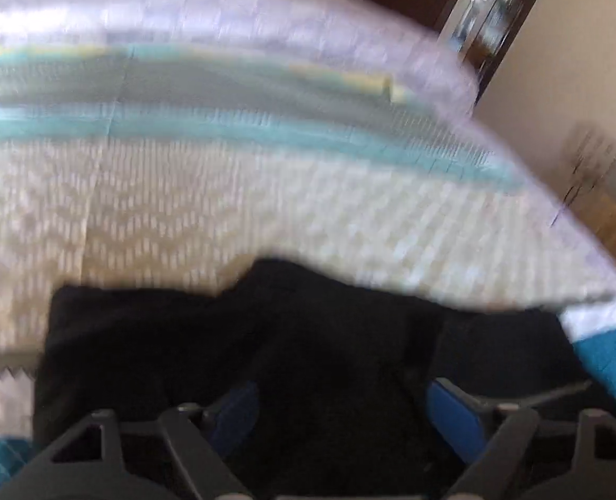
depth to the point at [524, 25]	1733mm
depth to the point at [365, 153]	543mm
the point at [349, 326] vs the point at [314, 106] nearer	the point at [349, 326]
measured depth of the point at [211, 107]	505mm
